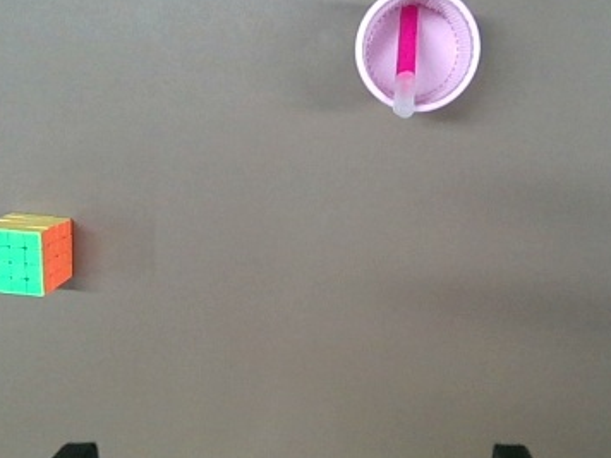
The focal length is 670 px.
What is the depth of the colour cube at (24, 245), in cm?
62.8
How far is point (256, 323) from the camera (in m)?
0.649
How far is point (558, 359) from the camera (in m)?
0.637
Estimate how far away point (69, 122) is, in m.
0.613
